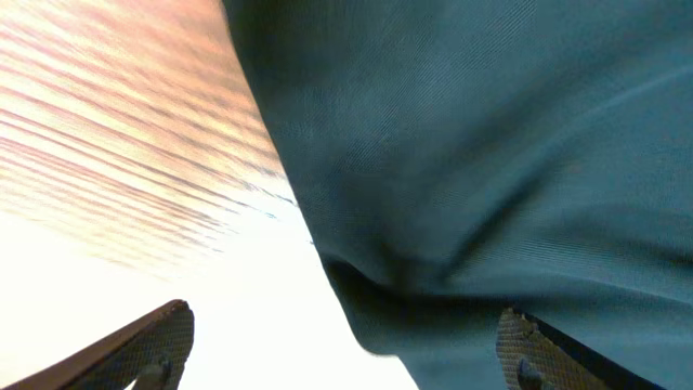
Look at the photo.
**Question:** How much up or down, in gripper terms, separates the jaws' aim from the grey garment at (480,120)? Give it in cm.
**Answer:** up 4.2

**Question:** Do you need to move left to be aligned with the grey garment?
**Answer:** no

**Question:** how far is the grey garment in front of gripper along the direction its pointing
Give it in cm. Digits only.
**Answer:** 5.0

